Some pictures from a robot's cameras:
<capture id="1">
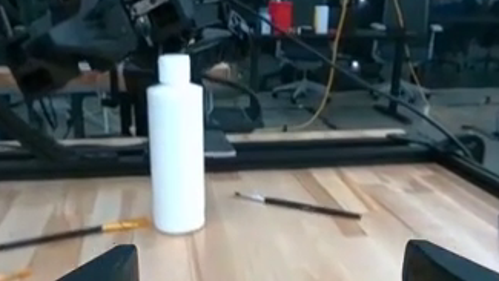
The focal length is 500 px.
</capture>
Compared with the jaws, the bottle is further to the left in the image.
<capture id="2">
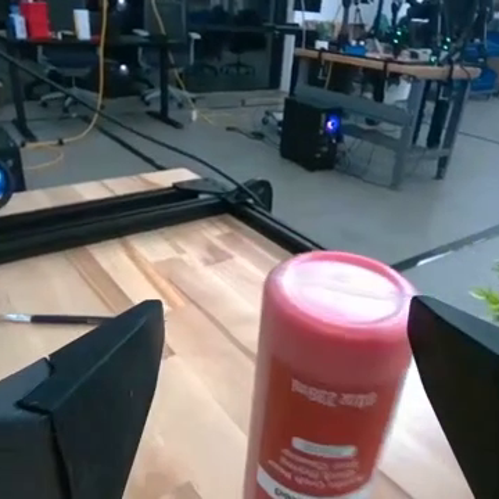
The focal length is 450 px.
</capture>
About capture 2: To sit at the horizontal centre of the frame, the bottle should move left.
